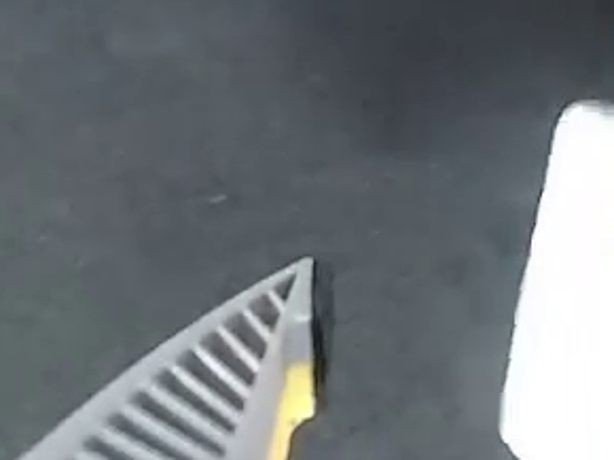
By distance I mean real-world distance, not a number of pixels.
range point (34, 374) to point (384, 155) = 7 centimetres.
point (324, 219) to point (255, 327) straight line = 4 centimetres.
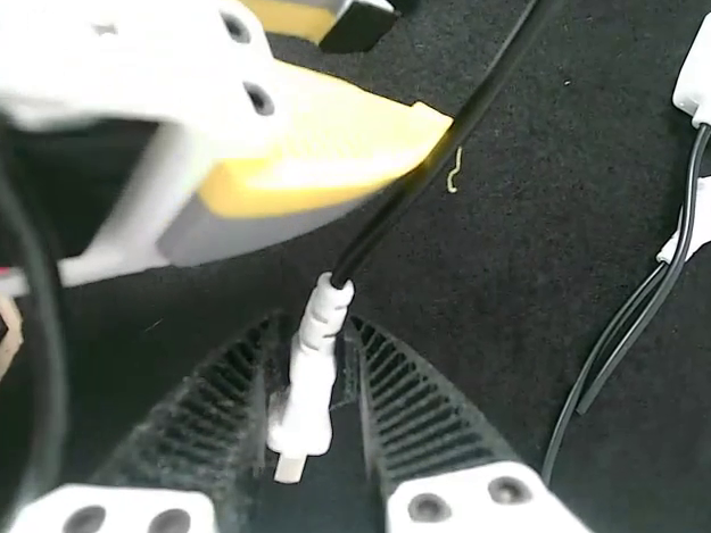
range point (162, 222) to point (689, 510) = 23 centimetres.
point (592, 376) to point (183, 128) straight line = 19 centimetres.
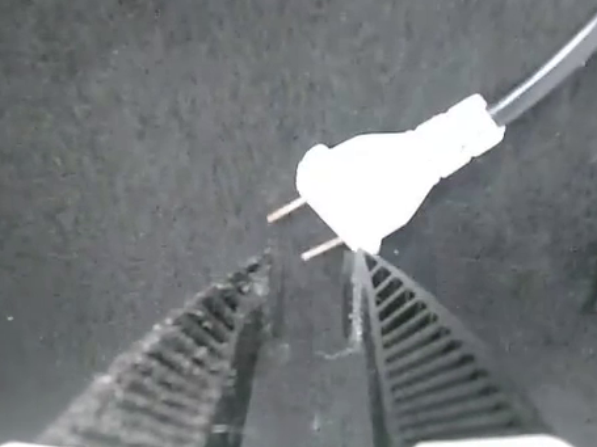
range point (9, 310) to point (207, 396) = 8 centimetres.
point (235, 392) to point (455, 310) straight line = 6 centimetres.
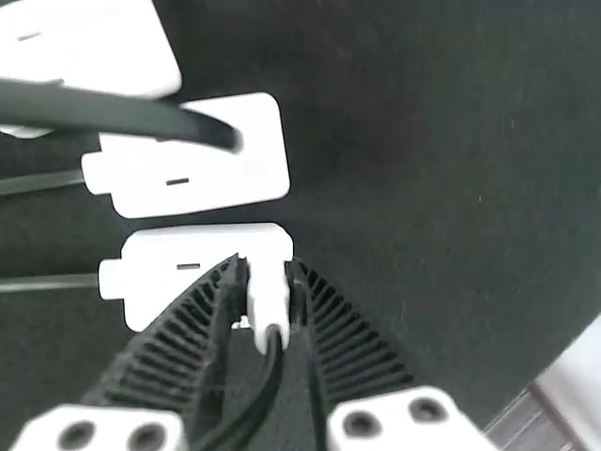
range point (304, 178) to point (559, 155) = 10 centimetres.
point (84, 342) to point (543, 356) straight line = 19 centimetres.
